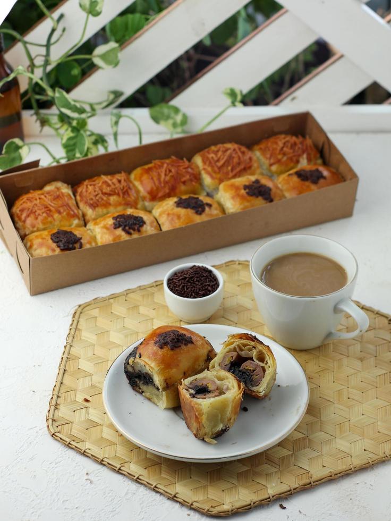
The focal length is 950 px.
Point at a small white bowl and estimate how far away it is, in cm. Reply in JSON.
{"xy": [194, 304], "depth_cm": 84.2}
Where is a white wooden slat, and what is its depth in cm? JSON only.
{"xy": [250, 60], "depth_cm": 116.7}
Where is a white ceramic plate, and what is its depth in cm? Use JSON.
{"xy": [175, 427], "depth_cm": 74.3}
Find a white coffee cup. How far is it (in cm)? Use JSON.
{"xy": [306, 309], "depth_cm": 77.9}
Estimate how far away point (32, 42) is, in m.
1.133
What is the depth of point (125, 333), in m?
0.849
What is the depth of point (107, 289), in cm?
91.4
